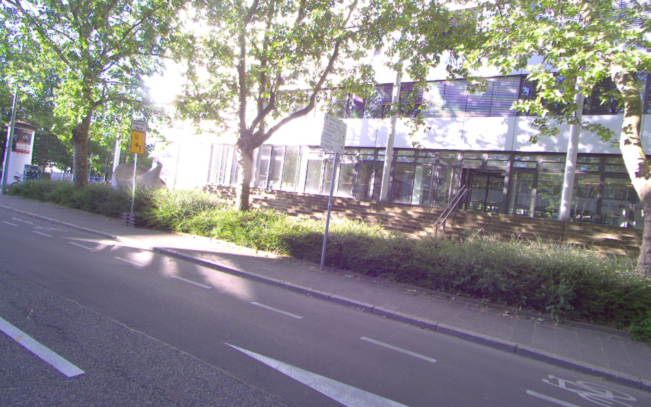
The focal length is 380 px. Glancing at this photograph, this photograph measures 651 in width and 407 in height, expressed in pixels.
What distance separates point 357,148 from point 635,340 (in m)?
18.8

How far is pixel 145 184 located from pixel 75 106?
501 centimetres

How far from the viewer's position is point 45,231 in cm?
1056

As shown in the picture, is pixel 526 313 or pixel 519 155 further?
pixel 519 155

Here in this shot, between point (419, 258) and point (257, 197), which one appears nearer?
point (419, 258)

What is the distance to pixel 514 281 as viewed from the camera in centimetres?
733

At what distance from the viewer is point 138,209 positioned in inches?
531

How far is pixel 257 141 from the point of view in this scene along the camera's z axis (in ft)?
39.1

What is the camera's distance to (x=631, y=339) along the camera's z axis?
20.4 feet

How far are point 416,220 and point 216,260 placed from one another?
9371mm

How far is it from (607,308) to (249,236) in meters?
8.21

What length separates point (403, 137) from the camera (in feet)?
72.8

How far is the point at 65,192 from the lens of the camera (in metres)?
16.4

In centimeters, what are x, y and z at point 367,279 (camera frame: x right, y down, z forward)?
(95, 169, 878)

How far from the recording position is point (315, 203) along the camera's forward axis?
749 inches

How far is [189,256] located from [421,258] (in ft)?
17.9

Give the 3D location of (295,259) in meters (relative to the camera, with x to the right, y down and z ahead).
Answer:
(-0.80, 1.41, 10.01)

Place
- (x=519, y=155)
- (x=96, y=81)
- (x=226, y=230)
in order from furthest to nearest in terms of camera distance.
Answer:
(x=519, y=155) → (x=96, y=81) → (x=226, y=230)

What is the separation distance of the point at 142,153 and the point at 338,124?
25.9 feet

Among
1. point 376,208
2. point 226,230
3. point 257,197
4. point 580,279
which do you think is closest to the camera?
point 580,279

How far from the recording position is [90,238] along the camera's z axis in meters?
10.3

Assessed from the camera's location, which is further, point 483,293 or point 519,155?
point 519,155

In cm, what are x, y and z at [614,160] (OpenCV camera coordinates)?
(1576, -223, 2098)
